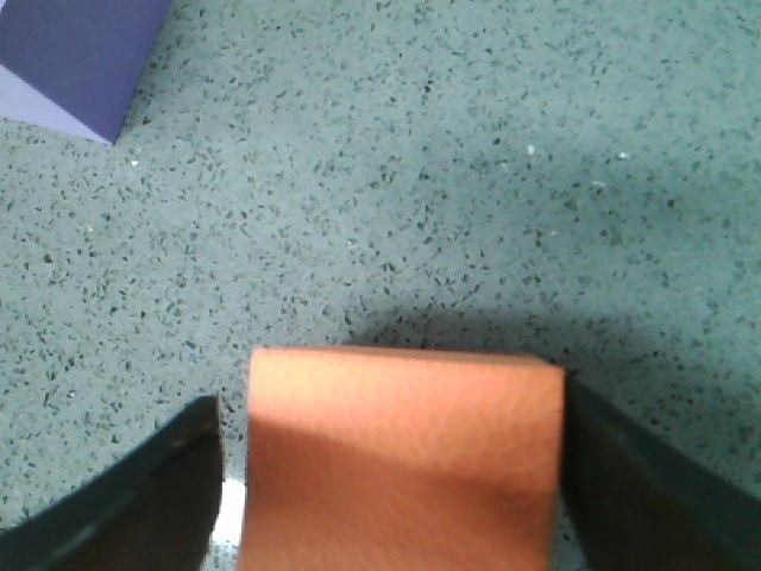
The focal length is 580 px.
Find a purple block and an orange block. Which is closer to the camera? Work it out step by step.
Purple block: pixel (73, 54), depth ≈ 17.2 cm
Orange block: pixel (397, 458), depth ≈ 11.0 cm
Depths: 11.0 < 17.2
Closer to the camera: orange block
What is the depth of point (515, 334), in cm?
17.5
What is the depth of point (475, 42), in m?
0.196
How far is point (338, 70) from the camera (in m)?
0.200
